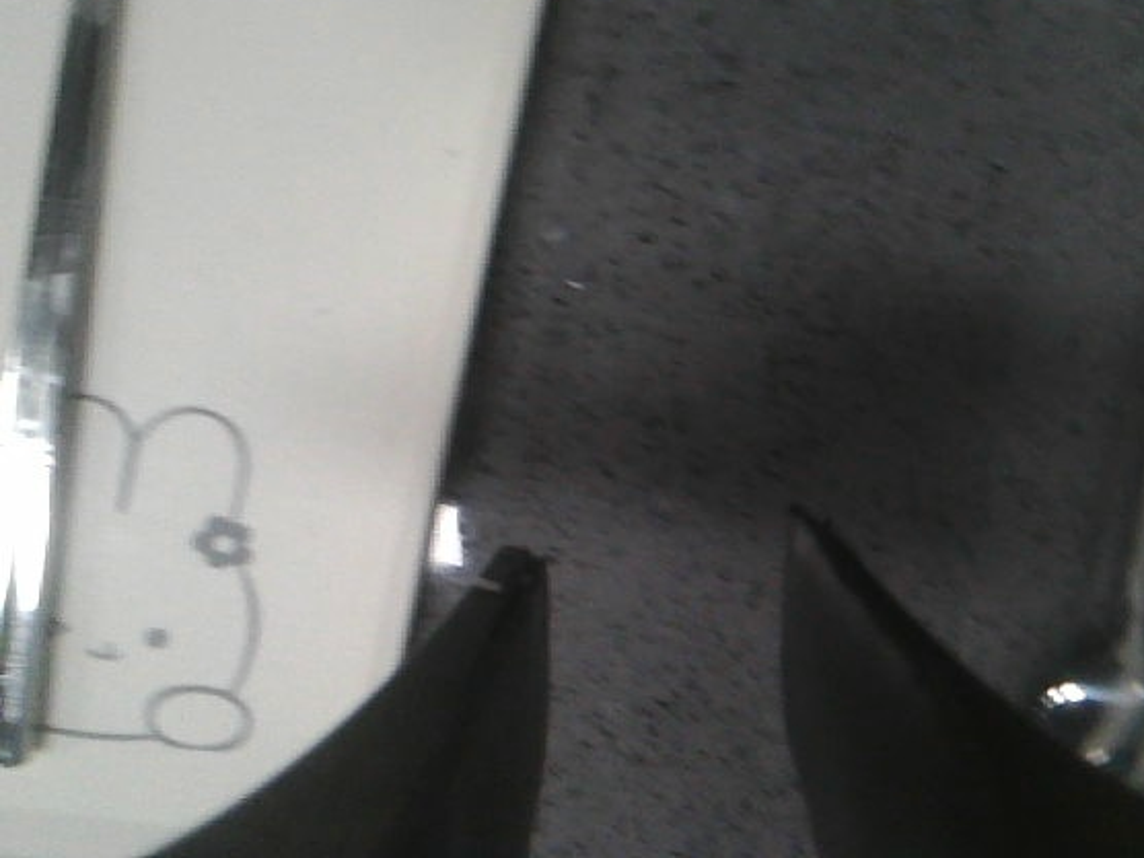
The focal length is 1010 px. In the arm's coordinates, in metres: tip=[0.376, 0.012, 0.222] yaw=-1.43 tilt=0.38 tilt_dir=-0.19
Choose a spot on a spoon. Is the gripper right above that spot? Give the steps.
Spoon: at (1107, 708)
Where the gripper would land: (612, 488)
Error right in the picture ≈ 0.114 m
Error up in the picture ≈ -0.056 m
Picture right, in the arm's axes = (cos(yaw), sin(yaw)) = (cos(-1.43), sin(-1.43)) = (0.140, -0.990)
Picture up, in the arm's axes = (-sin(yaw), cos(yaw)) = (0.990, 0.140)
Move = error right · picture right + error up · picture up = 0.114 · (0.140, -0.990) + (-0.056) · (0.990, 0.140) = (-0.039, -0.121) m
Goal = tip + move = (0.376, 0.012) + (-0.039, -0.121) = (0.337, -0.109) m
Length of the move = √((-0.039)² + (-0.121)²) = 0.127 m
Lined up (within 0.02 m)? 0.127 ≥ 0.02, so no
